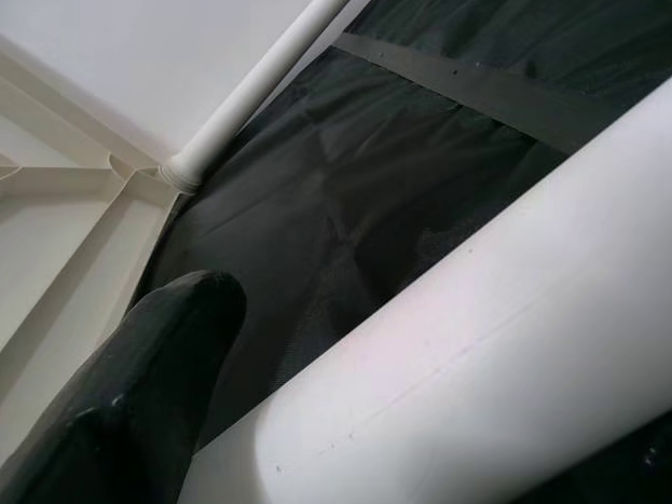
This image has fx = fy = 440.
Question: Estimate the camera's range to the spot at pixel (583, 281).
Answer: 6.4 centimeters

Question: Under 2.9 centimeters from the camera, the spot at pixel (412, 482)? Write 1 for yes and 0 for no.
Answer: 0

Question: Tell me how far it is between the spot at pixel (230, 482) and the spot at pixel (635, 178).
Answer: 8.0 centimeters

